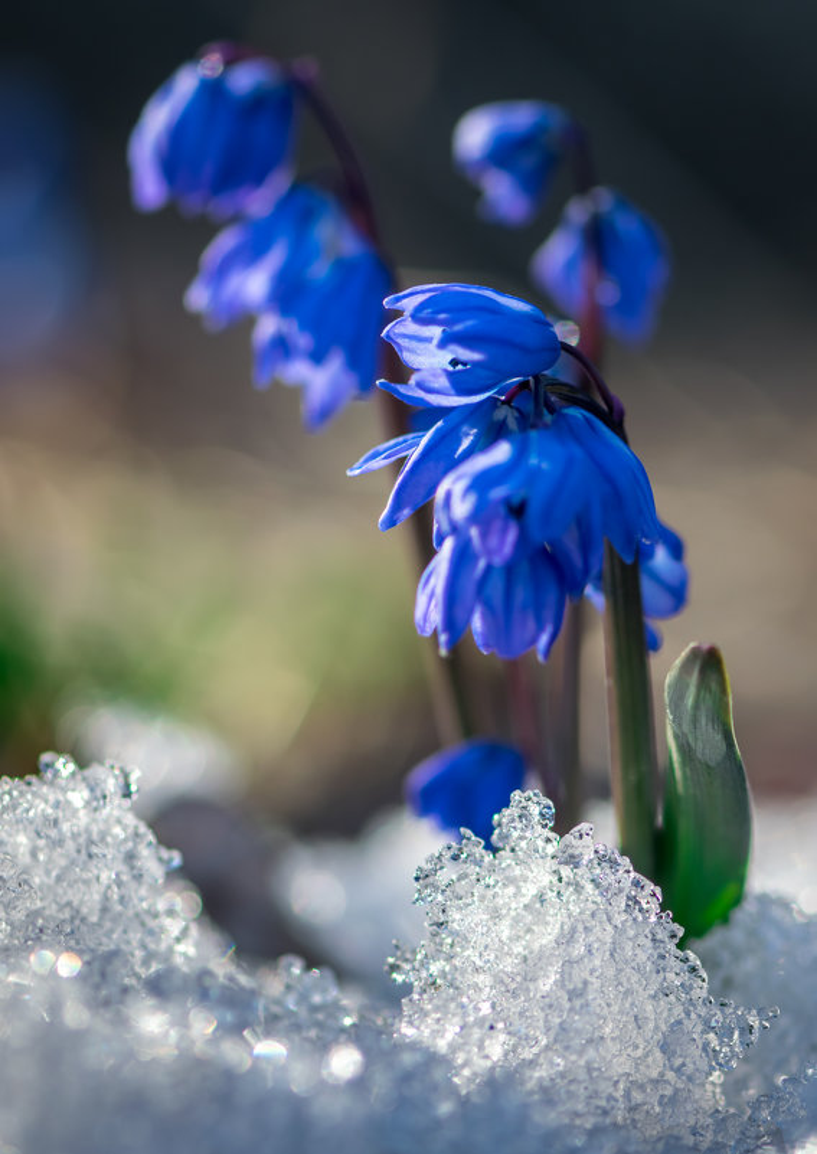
The spot at <506, 601> to the green stem at <630, 712>, how far? Tell me briefly. Answer: 0.020 m
What is the depth value of the blue scilla flower at <552, 496>? Tell me briefly. Answer: 0.144 m, roughly.
Next, the distance between the blue scilla flower at <552, 496> and the green leaf at <703, 795>. Tell me briefly. Answer: 0.035 m
How far is the spot at <631, 777> from the spot at <575, 479>? Tell me briefly. Answer: Roughly 0.034 m.
Guess how far the green stem at <630, 712> is from the lens. Tell me briefly. Answer: Close to 0.163 m.
the depth at the green leaf at <703, 795>? Tell me briefly. Answer: About 0.162 m.
How far does the spot at <575, 479> lie from the point of view of this shot? Tell me briefly. Answer: 0.145 m or so.
Between the spot at <506, 601> and the spot at <672, 575>, what's closest to the camera? Tell me briefly. Answer: The spot at <506, 601>, I think.
